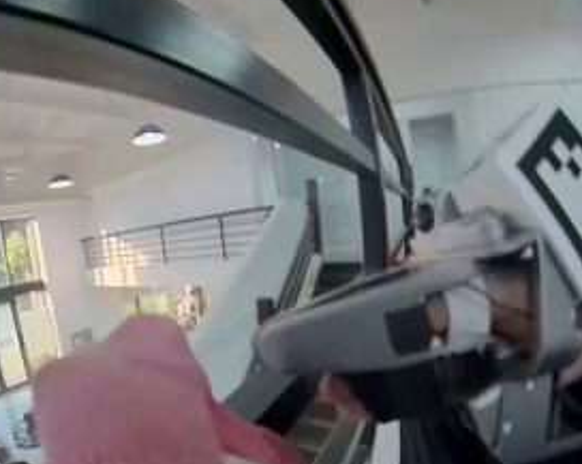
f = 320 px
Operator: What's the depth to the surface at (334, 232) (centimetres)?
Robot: approximately 540.7 cm
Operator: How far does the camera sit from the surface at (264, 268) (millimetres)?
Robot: approximately 3531 mm
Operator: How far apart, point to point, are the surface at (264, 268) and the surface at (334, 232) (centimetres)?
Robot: approximately 214.1 cm
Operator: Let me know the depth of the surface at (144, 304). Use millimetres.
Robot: approximately 6862 mm
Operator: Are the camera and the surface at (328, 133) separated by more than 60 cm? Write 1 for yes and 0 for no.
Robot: 0
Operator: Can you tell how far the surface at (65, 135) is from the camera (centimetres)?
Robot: approximately 517.5 cm
